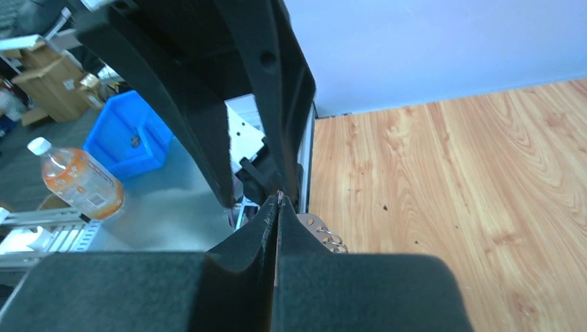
How far away from the viewer does the spot at pixel 75,199 sit? Use a full sentence.
=> Relative to the camera, the spot at pixel 75,199 sits at a depth of 23.3 inches.
If you measured from the camera, would the spot at pixel 284,173 or the spot at pixel 408,23 be closer? Use a full sentence.
=> Of the spot at pixel 284,173 and the spot at pixel 408,23, the one in front from the camera's view is the spot at pixel 284,173.
what's the real distance the spot at pixel 75,199 to the spot at pixel 426,213
Use a full sentence.
=> The direct distance between the spot at pixel 75,199 and the spot at pixel 426,213 works out to 25.8 inches.
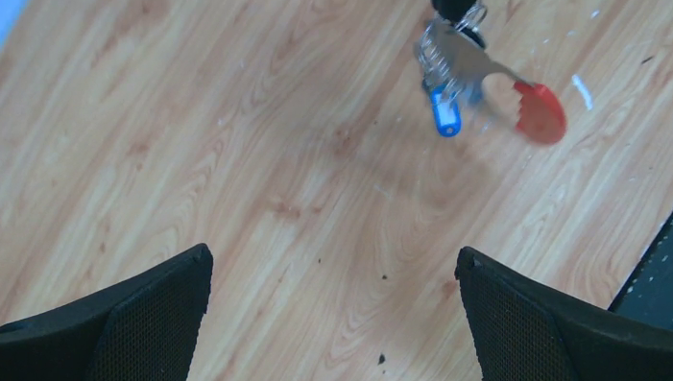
How far away from the viewer does the spot at pixel 324,68 sit? Use a full sentence.
=> Relative to the camera, the spot at pixel 324,68 sits at a depth of 16.4 inches.
If you measured from the camera, would the spot at pixel 561,248 or the spot at pixel 192,87 be closer? Use a full sentence.
=> Of the spot at pixel 561,248 and the spot at pixel 192,87, the one in front from the camera's view is the spot at pixel 561,248.
what's the real distance the spot at pixel 579,130 to the spot at pixel 408,366
Use a full sentence.
=> The direct distance between the spot at pixel 579,130 and the spot at pixel 408,366 works out to 10.1 inches.
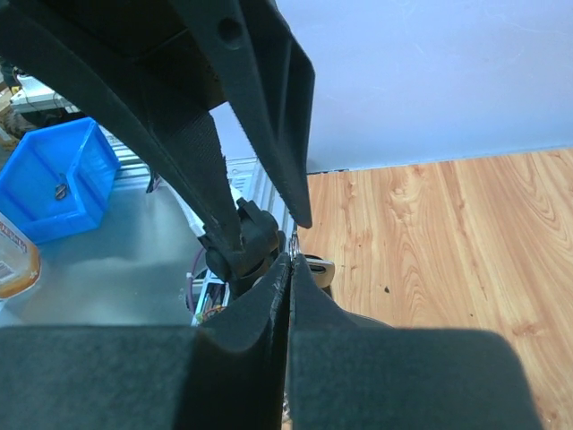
How far away from the viewer does the spot at pixel 81,251 sit? Use a full sentence.
=> Relative to the camera, the spot at pixel 81,251 sits at a depth of 27.2 inches.
If you measured from the camera, would the spot at pixel 370,141 or the spot at pixel 550,382 be closer? Use a full sentence.
=> Of the spot at pixel 370,141 and the spot at pixel 550,382, the one in front from the camera's view is the spot at pixel 550,382.
what's the real distance the spot at pixel 81,251 to the spot at pixel 469,310
Use a full sentence.
=> The direct distance between the spot at pixel 81,251 and the spot at pixel 469,310 works out to 24.8 inches.
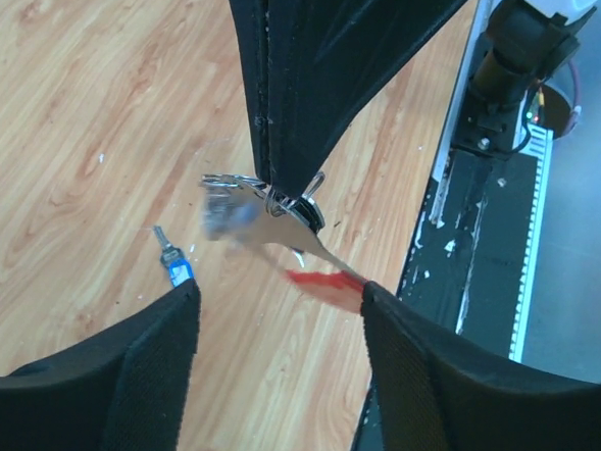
How far away from the viewer does the spot at pixel 221,119 sit? Use a full sentence.
=> Relative to the camera, the spot at pixel 221,119 sits at a depth of 20.5 inches.
If you measured from the camera, would the spot at pixel 563,142 or the spot at pixel 385,50 be closer? Use a full sentence.
=> Of the spot at pixel 563,142 and the spot at pixel 385,50, the one in front from the camera's view is the spot at pixel 385,50.
what's the real distance the spot at pixel 330,230 to the spot at pixel 40,215
Use a full sentence.
=> The direct distance between the spot at pixel 330,230 and the spot at pixel 40,215 works out to 12.1 inches.
